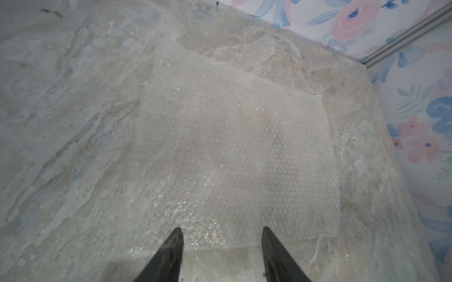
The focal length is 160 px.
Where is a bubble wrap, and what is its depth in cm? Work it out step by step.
Location: (233, 165)
Edges: (232, 247), (236, 69)
Size in the image = √((236 - 232)² + (247 - 69)²) = 178 px
Real size ≈ 30.2 cm
Depth = focal length × real size / size in the image = 160 × 30.2 / 178 = 27.1 cm
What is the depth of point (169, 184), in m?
0.222
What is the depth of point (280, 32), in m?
0.431
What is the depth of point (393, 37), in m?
0.547
